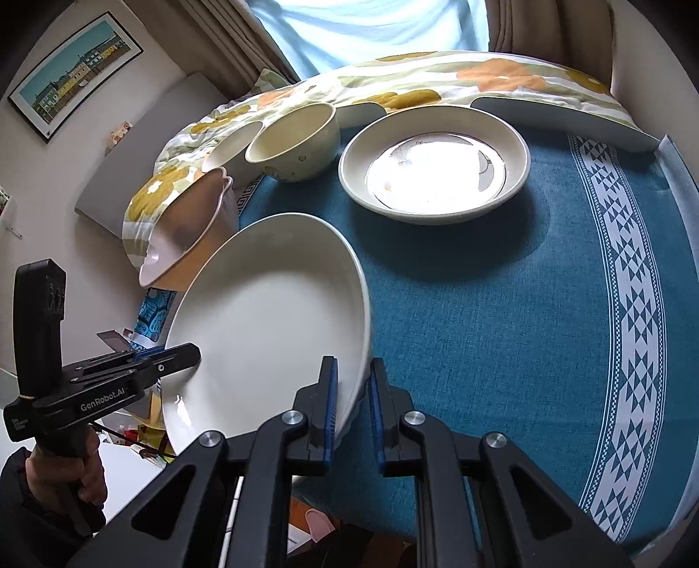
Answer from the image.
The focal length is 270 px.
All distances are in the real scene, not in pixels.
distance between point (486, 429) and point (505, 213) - 6 inches
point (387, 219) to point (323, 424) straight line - 7 inches
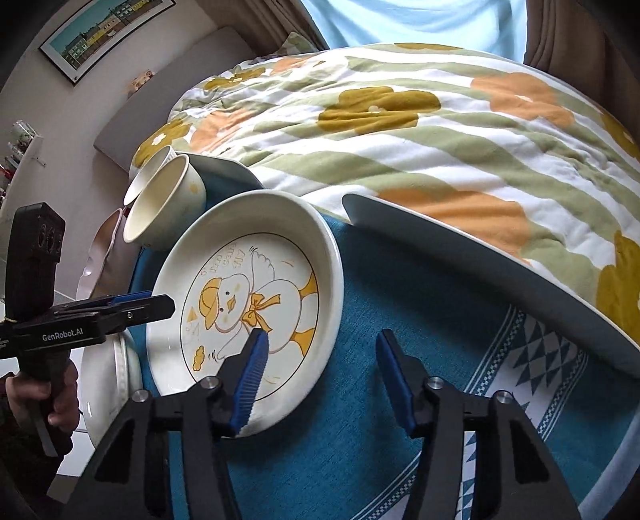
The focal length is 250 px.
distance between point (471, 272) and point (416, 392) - 3 inches
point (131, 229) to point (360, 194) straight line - 10 inches
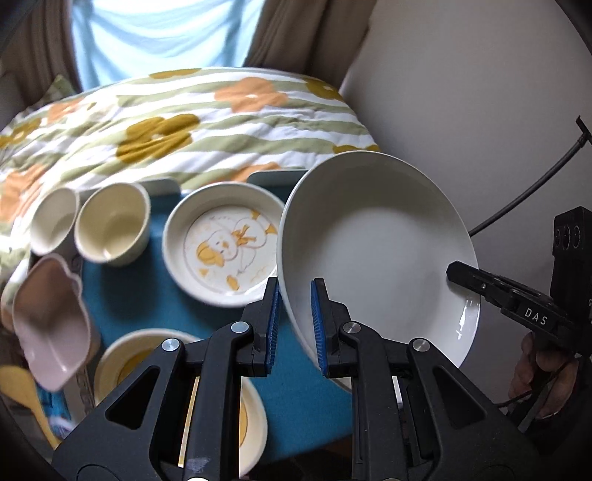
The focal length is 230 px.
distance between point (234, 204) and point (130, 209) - 6 inches
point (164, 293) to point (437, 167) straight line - 35 inches
